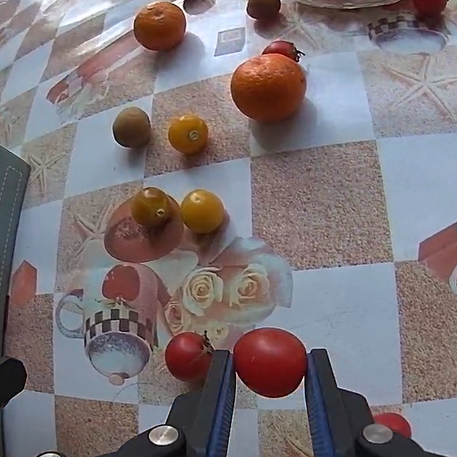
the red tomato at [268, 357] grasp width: 21 millimeters
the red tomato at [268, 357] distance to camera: 106 millimeters
